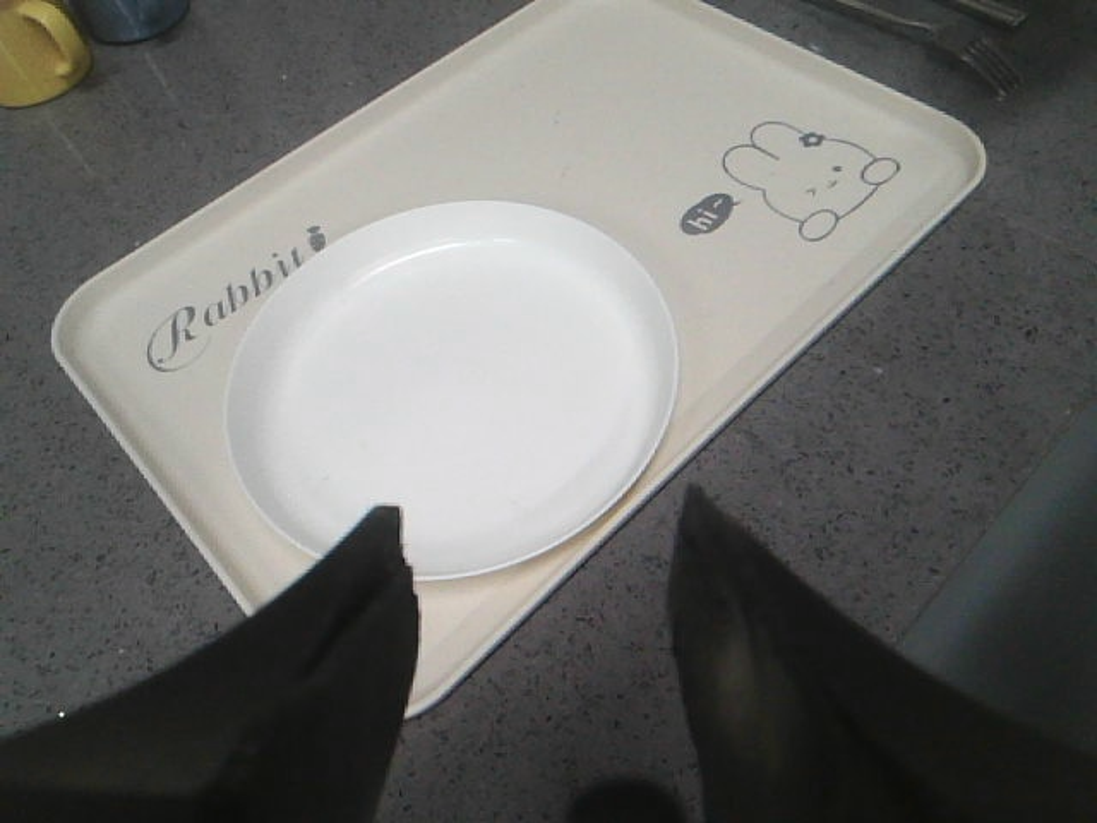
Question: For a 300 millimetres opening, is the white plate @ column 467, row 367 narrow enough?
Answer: Yes

